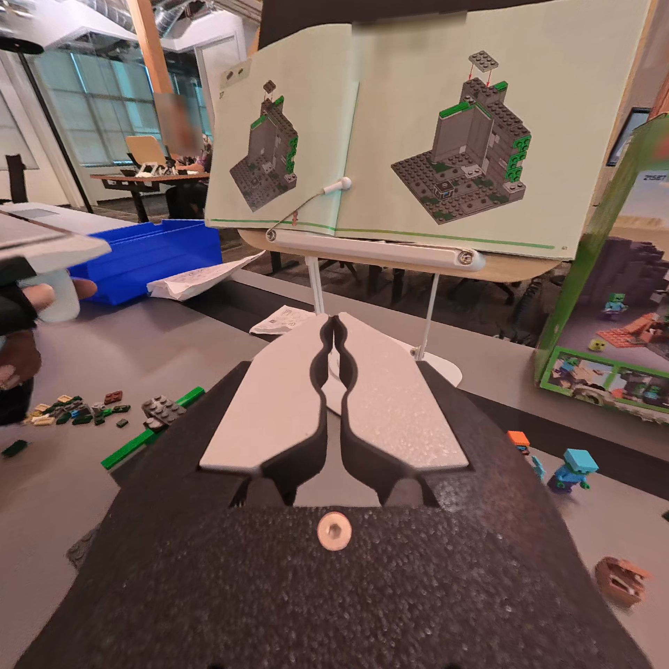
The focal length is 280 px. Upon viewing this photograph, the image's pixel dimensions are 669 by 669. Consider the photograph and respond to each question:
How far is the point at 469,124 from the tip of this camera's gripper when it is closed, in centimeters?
20.8

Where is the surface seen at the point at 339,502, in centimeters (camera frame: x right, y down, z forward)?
(0.4, 13.9, 23.2)

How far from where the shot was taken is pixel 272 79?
11.07 inches

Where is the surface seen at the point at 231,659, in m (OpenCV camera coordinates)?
(-0.014, 0.043, 0.037)

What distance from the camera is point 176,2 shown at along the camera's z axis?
347.6 centimetres

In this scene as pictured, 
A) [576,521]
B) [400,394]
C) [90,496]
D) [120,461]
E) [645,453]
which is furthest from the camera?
[645,453]

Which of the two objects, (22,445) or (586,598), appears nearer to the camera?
(586,598)

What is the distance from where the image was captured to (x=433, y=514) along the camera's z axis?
52mm

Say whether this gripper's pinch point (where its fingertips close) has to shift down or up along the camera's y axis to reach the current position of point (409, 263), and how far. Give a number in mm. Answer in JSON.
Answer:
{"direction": "up", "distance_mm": 57}

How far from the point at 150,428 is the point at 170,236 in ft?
1.594

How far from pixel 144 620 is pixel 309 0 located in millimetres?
424

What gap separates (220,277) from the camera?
19.93 inches

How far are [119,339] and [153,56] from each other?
4.713m

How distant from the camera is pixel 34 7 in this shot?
3953 millimetres

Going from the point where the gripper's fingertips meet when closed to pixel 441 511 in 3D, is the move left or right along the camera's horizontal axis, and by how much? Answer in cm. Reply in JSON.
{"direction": "right", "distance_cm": 2.0}

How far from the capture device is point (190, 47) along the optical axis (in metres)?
4.400

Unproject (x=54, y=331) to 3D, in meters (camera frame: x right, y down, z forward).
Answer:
(-0.468, -0.004, 0.468)

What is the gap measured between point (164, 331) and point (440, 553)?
0.514m

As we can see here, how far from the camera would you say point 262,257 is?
10.211ft

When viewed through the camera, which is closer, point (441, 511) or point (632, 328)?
point (441, 511)

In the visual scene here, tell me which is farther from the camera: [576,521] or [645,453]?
[645,453]

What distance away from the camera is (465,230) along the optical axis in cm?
22.9

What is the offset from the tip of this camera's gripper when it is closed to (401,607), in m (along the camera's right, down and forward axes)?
(0.010, 0.049, -0.103)

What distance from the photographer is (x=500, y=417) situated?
30.5cm

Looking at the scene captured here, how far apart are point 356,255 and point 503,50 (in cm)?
18.4

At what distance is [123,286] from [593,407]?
0.727 metres

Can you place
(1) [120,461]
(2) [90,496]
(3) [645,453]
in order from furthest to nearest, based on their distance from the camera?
(3) [645,453] > (2) [90,496] > (1) [120,461]
